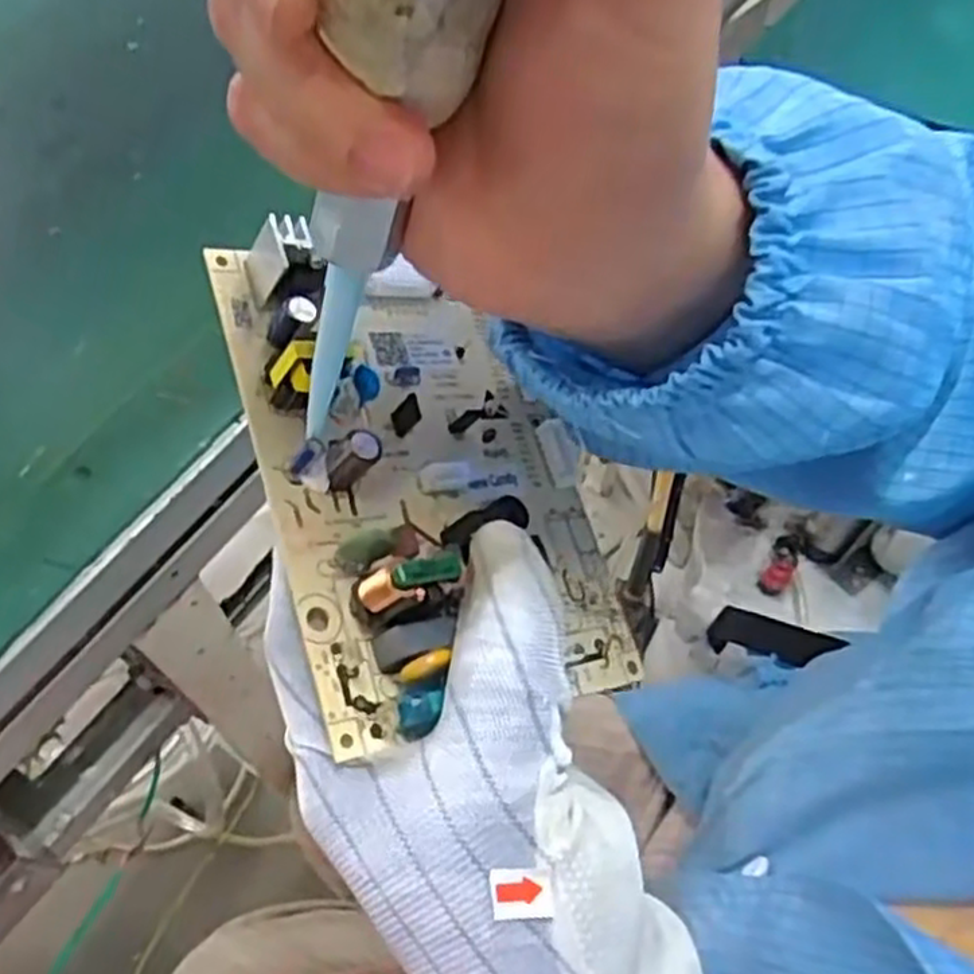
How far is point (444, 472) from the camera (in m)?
0.238
